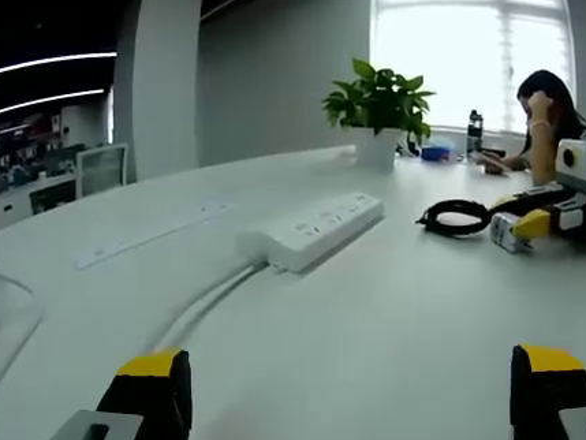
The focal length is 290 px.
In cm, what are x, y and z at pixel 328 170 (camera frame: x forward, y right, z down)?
(82.6, 10.1, -14.4)

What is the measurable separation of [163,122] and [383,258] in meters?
2.952

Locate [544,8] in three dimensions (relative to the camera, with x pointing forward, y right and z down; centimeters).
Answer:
(110.9, 181.6, -168.1)

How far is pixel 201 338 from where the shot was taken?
0.606 ft

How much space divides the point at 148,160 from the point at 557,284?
3.015 metres

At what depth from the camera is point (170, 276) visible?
0.273 metres

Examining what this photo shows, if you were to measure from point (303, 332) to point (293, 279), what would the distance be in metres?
0.074

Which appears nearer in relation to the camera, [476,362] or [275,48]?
[476,362]

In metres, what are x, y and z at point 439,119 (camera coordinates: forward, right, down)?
(2.003, 1.143, -0.818)

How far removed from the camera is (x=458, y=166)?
907 mm

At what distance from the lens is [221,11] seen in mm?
2977

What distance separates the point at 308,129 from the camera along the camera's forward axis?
8.638ft

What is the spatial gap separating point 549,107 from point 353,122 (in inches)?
25.70

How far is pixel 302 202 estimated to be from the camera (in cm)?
49.9

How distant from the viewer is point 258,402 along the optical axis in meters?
0.134

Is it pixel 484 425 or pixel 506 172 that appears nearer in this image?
pixel 484 425

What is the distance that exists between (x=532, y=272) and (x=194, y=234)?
0.410 metres

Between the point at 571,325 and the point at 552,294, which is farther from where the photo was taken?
the point at 552,294

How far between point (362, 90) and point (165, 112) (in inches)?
96.72

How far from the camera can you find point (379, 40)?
2108 millimetres

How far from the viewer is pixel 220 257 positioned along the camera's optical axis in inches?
12.27

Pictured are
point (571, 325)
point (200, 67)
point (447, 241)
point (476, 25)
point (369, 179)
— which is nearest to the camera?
point (571, 325)

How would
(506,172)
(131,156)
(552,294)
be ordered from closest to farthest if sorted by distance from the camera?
(552,294) → (506,172) → (131,156)
